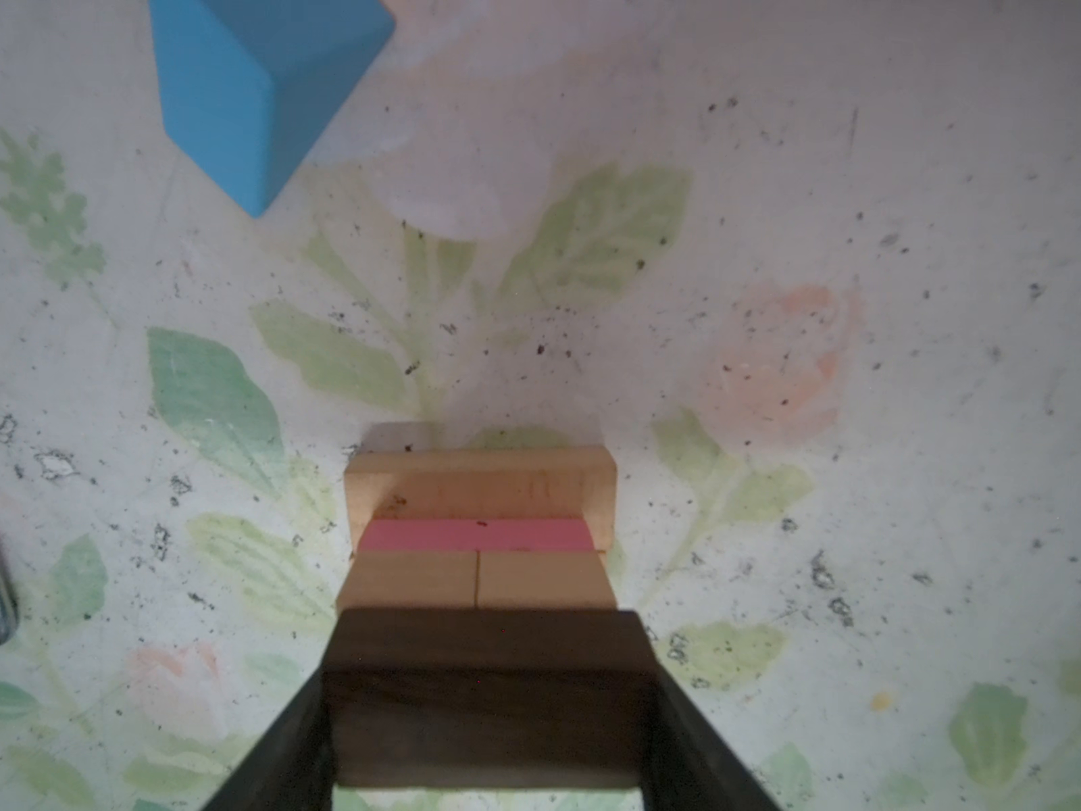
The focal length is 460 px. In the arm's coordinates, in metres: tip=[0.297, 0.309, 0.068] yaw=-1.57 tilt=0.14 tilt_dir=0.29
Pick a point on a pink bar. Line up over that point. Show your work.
Pink bar: at (442, 533)
Where the gripper would land: (484, 691)
Gap right in the image: about -0.012 m
Gap up in the image: about 0.016 m
Image right, in the arm's axes = (cos(yaw), sin(yaw)) = (cos(-1.57), sin(-1.57)) = (0.001, -1.000)
Image up, in the arm's axes = (-sin(yaw), cos(yaw)) = (1.000, 0.001)
Move = gap right * image right + gap up * image up = -0.012 * (0.001, -1.000) + 0.016 * (1.000, 0.001) = (0.016, 0.012) m
Target = tip + move = (0.297, 0.309) + (0.016, 0.012) = (0.313, 0.321) m
Distance to move = sqrt(0.016^2 + 0.012^2) = 0.02000 m
Lined up before the move (within 0.02 m)? 0.02000 >= 0.02, so no
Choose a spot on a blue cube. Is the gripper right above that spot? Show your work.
Blue cube: at (261, 65)
Where the gripper would land: (484, 691)
Gap right in the image: about -0.042 m
Gap up in the image: about 0.111 m
Image right, in the arm's axes = (cos(yaw), sin(yaw)) = (cos(-1.57), sin(-1.57)) = (0.001, -1.000)
Image up, in the arm's axes = (-sin(yaw), cos(yaw)) = (1.000, 0.001)
Move = gap right * image right + gap up * image up = -0.042 * (0.001, -1.000) + 0.111 * (1.000, 0.001) = (0.111, 0.042) m
Target = tip + move = (0.297, 0.309) + (0.111, 0.042) = (0.408, 0.351) m
Distance to move = sqrt(0.111^2 + 0.042^2) = 0.119 m
Lined up (within 0.02 m)? 0.119 >= 0.02, so no
